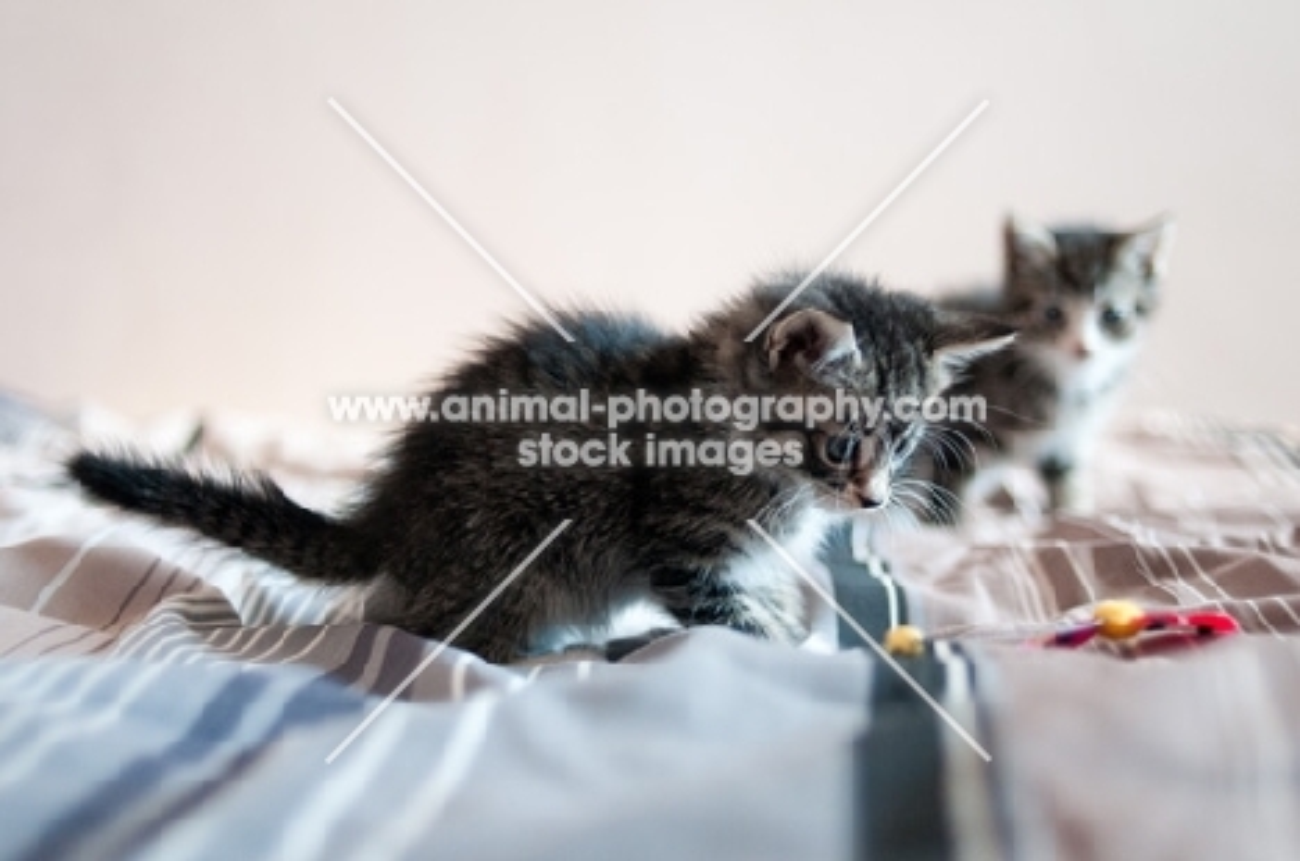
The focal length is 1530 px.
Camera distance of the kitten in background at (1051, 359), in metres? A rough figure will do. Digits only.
0.59

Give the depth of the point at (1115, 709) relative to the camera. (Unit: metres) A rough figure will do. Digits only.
0.30

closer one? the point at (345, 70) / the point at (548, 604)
point at (548, 604)

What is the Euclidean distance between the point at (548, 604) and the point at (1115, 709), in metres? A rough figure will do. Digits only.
0.17

